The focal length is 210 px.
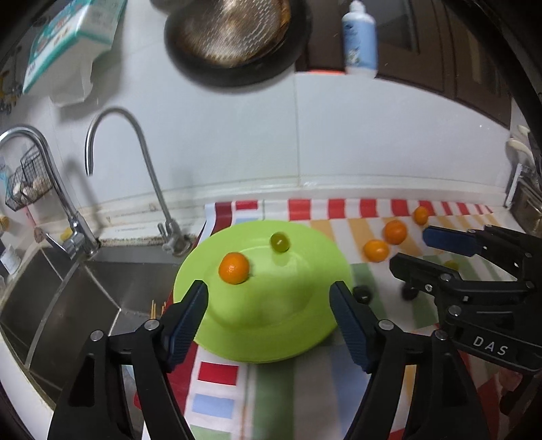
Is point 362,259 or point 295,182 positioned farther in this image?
point 295,182

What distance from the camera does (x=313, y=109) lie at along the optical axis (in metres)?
0.29

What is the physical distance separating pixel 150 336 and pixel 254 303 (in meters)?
0.18

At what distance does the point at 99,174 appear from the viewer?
0.36 meters

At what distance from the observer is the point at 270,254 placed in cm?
29.5

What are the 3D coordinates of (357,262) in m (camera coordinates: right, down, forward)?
(0.125, 0.045, 0.273)

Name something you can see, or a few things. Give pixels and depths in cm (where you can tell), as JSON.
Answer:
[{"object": "dark round fruit", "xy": [363, 293], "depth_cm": 20.4}, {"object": "green grape", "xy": [279, 242], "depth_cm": 28.6}, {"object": "steel sink", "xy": [68, 305]}, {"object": "lime-green plate", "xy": [271, 315], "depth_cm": 21.9}, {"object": "white-blue bottle", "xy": [360, 37]}, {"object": "dark pan", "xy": [230, 37]}]

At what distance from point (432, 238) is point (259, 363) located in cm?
18.7

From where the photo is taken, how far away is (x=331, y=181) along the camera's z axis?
36.9 cm

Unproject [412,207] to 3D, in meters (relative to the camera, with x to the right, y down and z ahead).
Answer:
(0.298, -0.048, 0.355)

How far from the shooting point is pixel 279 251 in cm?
29.2

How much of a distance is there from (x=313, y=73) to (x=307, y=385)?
40.4 centimetres

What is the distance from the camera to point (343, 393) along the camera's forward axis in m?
0.14

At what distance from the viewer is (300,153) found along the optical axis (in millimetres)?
341

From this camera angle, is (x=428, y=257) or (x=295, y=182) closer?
(x=428, y=257)

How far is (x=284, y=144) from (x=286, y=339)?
0.29m

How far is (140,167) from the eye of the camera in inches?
13.93

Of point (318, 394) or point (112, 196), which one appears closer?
point (318, 394)
